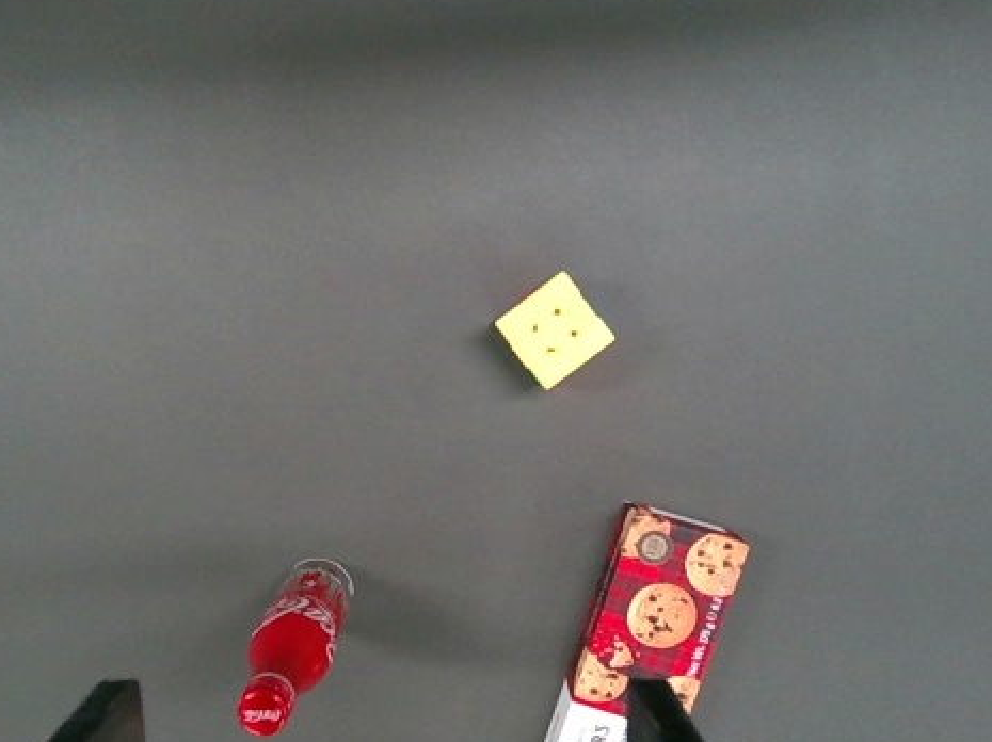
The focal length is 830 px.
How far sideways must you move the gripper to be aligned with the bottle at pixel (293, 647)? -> 0.073 metres to the left
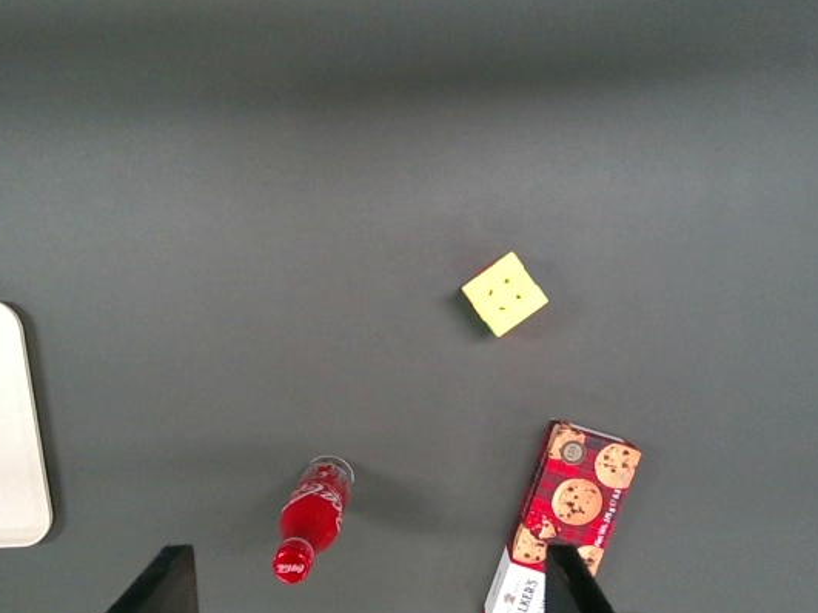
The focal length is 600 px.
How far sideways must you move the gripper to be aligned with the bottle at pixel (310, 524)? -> 0.067 metres to the left
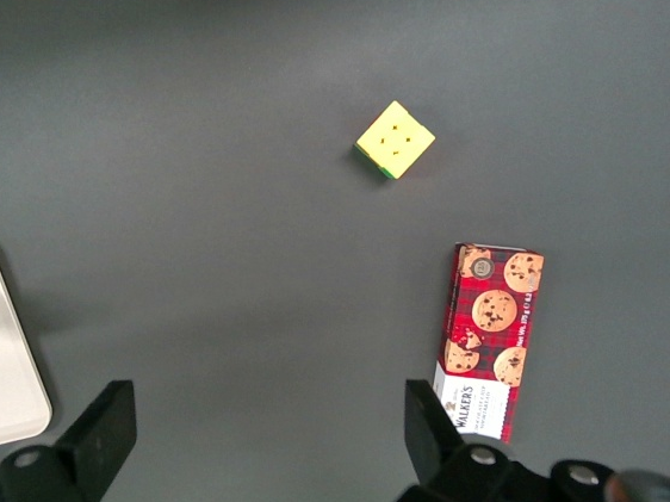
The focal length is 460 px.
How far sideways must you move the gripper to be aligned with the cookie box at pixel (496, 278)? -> 0.226 metres to the right
